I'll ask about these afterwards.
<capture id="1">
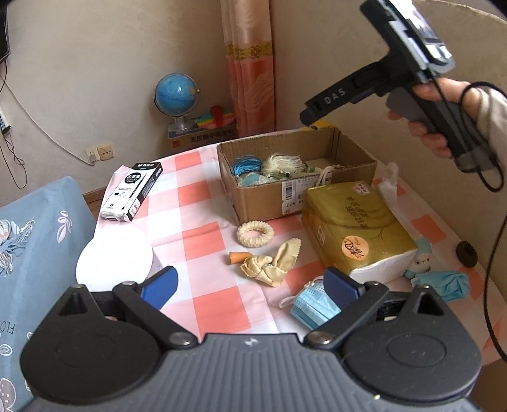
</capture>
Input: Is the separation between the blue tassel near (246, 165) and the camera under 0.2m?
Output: No
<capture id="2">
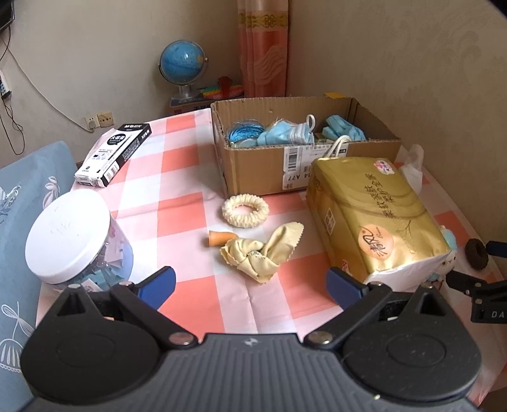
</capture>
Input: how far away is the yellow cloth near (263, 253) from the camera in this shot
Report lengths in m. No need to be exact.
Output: It's about 0.20m away.
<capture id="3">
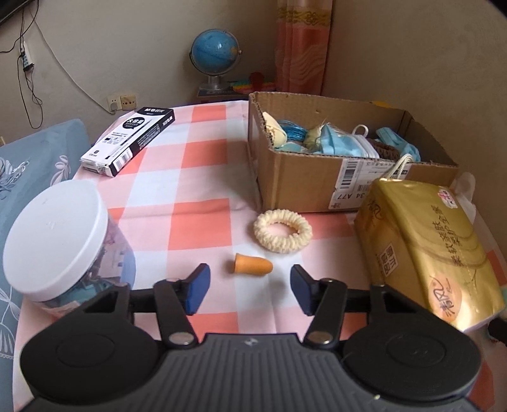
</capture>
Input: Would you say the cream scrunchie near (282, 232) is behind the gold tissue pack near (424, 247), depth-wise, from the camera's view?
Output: Yes
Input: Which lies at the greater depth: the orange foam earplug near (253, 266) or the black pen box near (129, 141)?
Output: The more distant is the black pen box.
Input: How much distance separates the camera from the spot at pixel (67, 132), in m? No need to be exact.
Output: It's about 0.53m away.
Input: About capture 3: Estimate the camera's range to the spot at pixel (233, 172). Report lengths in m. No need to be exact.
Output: I'd say 0.26m.
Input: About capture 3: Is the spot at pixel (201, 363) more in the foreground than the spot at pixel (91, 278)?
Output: Yes
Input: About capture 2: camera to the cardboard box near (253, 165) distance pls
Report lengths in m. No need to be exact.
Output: It's about 0.23m away.
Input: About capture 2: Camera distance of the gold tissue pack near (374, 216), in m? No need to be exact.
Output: It's about 0.17m away.
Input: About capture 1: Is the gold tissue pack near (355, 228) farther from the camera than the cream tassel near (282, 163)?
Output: No
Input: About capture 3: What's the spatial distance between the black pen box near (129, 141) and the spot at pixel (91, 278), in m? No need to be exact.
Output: That's roughly 0.22m.
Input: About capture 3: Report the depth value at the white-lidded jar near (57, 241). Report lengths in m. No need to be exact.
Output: Close to 0.11m.
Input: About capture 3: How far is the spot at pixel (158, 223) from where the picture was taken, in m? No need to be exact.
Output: Estimated at 0.21m.
